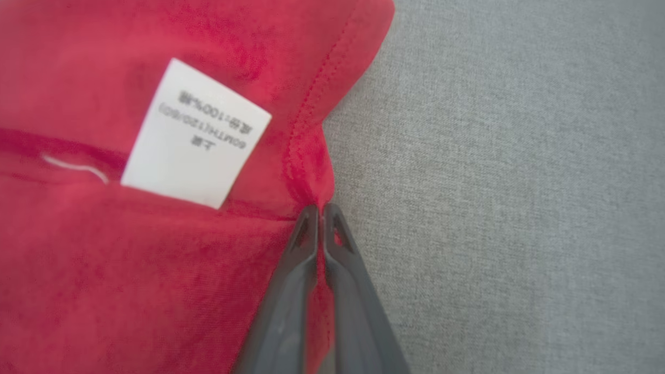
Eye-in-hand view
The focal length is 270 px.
- is the point at (586, 76) nearer to camera compared to the point at (293, 153)
Reply YES or NO.
- NO
- What distance is the point at (520, 142) from the camera at?
- 12.9 cm
- From the camera, how far is the point at (515, 293)?
- 10.8 cm
